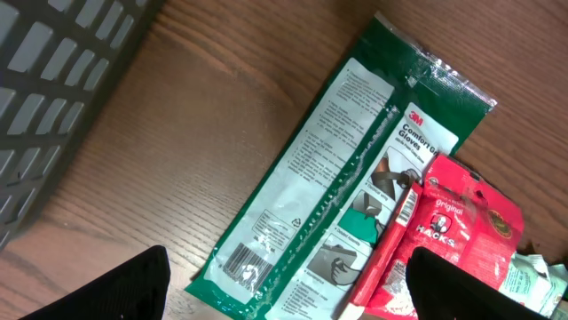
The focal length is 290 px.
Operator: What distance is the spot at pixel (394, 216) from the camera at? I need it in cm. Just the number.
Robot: 25.9
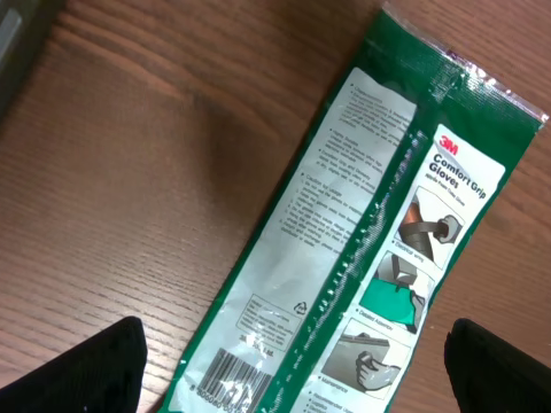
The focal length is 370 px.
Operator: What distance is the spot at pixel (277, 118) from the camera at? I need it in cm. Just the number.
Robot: 24.2
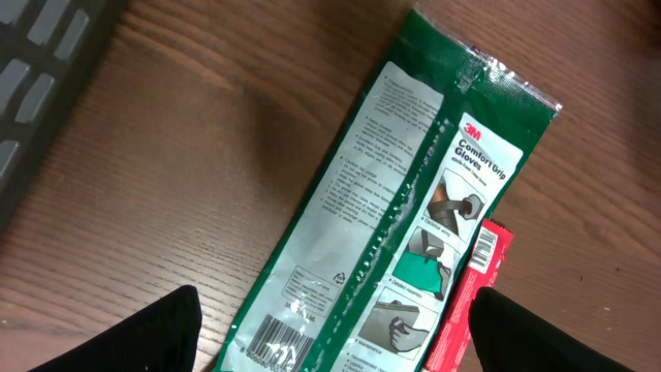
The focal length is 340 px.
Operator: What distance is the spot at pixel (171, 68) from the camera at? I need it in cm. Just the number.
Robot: 22.4
